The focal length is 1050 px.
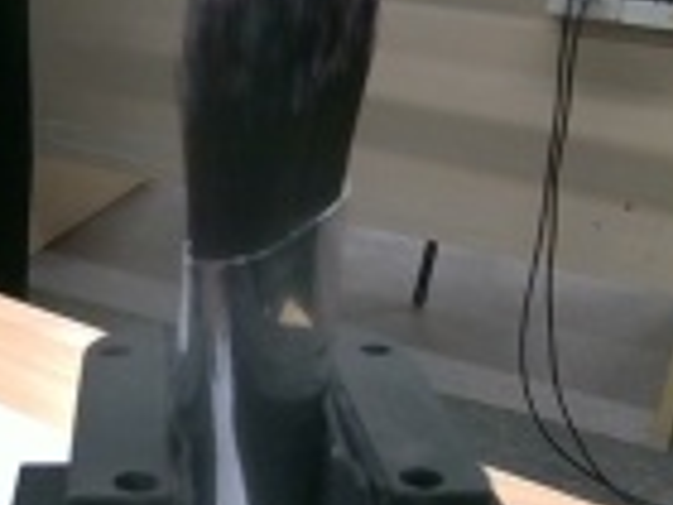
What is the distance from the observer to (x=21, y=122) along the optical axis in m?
1.317

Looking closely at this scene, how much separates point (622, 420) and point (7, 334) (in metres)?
1.325

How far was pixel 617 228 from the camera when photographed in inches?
57.42

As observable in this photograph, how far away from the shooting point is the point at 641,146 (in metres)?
1.402

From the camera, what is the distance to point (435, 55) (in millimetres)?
1446

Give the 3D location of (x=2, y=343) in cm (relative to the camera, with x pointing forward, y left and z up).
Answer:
(50.8, 16.9, -4.6)

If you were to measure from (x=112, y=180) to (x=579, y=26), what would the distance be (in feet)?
3.899

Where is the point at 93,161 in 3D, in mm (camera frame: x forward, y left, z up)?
(1741, 412, 155)

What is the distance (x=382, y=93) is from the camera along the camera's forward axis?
4.916 ft

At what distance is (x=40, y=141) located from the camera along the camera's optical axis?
1.770 m

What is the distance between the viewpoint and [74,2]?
162.5 centimetres

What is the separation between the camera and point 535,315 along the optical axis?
1.920 metres

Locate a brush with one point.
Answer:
(261, 252)

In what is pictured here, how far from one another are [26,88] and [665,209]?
826 millimetres
